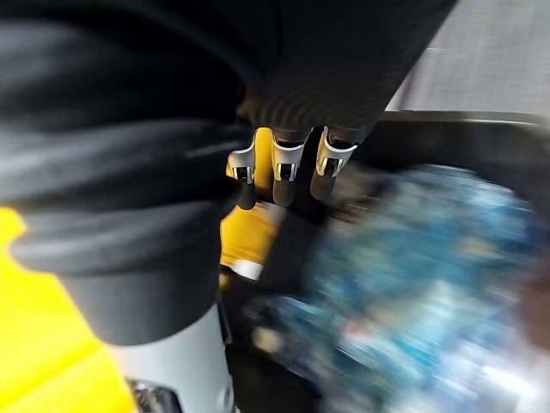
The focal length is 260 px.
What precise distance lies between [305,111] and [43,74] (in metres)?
0.054

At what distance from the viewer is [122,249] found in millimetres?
49

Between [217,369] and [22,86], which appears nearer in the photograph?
[22,86]

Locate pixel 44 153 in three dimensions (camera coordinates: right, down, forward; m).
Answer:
(-0.036, -0.010, 0.041)

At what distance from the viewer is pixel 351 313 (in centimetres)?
32.6

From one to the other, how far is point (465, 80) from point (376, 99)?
2.350ft

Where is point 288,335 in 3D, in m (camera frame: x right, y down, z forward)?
(0.031, 0.179, 0.391)

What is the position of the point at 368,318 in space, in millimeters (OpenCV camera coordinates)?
(118, 119, 305)

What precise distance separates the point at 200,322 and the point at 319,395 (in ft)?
1.147

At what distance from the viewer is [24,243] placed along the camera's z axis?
47mm

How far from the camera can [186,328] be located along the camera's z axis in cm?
6.0

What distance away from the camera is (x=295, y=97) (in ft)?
0.206

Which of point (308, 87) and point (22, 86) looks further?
point (308, 87)

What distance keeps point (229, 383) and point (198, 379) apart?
0.016 meters

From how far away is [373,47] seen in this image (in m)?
0.054

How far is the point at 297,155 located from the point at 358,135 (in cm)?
4.4

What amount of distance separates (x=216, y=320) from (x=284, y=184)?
0.358 feet

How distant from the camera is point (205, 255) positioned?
60 millimetres

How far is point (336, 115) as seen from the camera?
0.240 feet

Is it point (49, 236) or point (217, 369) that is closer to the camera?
point (49, 236)

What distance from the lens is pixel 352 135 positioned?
0.106 meters
